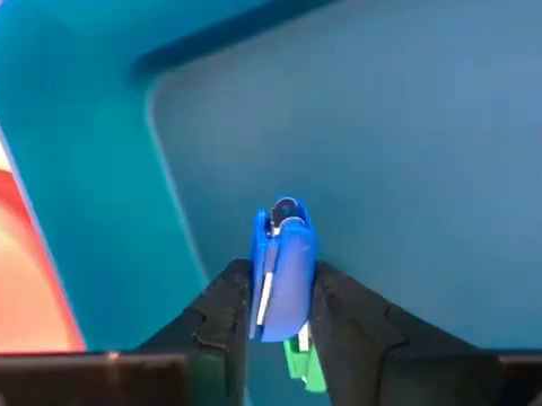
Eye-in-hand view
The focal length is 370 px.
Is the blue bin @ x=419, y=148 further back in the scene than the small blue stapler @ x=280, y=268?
Yes.
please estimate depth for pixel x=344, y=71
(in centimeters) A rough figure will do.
About 13 centimeters from the camera.
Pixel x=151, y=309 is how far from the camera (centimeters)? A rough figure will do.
Looks like 12 centimeters.
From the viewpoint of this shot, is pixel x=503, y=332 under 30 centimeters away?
Yes.
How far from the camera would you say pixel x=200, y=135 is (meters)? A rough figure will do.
Estimated at 0.14 meters.
